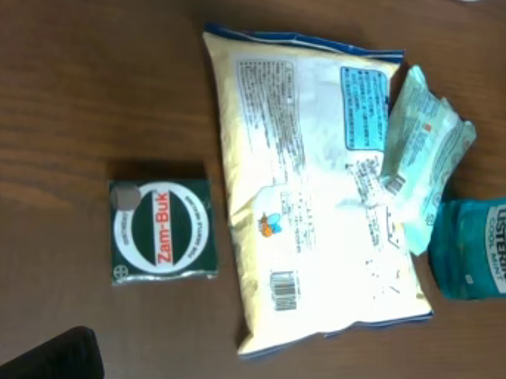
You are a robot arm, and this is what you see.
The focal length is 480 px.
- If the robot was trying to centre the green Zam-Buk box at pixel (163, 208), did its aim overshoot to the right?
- Yes
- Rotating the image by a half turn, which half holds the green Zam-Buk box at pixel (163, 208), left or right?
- Right
